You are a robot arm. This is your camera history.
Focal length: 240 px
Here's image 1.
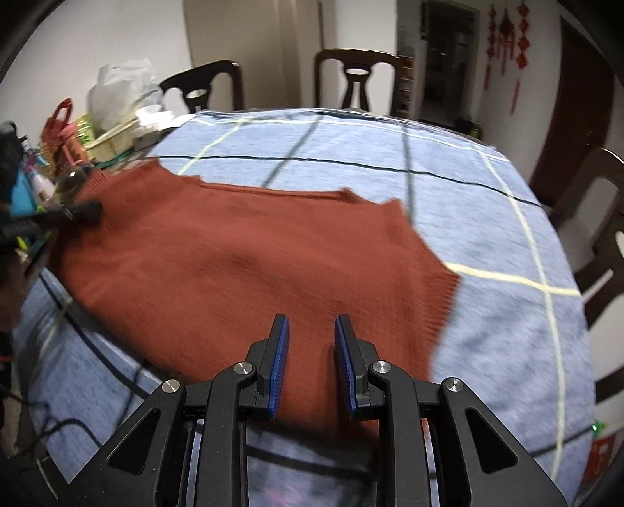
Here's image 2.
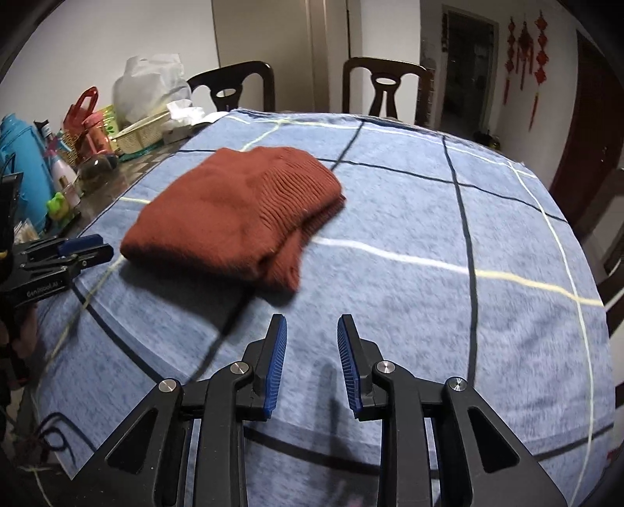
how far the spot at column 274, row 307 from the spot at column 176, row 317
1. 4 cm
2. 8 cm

2

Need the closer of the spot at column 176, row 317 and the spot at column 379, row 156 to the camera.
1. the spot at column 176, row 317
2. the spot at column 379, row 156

1

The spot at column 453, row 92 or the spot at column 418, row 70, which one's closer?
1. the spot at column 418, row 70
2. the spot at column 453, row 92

1

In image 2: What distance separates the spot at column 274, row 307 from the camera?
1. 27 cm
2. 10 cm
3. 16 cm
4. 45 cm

3

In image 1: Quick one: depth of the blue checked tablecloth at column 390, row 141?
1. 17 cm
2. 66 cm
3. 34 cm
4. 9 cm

3

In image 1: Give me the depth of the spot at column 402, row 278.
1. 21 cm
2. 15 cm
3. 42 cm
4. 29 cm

2

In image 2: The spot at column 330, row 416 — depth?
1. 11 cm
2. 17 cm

1

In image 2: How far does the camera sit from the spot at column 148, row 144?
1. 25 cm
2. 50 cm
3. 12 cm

2

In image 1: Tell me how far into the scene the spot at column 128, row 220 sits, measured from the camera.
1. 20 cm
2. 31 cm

1

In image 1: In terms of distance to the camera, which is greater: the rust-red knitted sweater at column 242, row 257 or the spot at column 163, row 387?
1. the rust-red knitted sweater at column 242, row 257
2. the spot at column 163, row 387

1

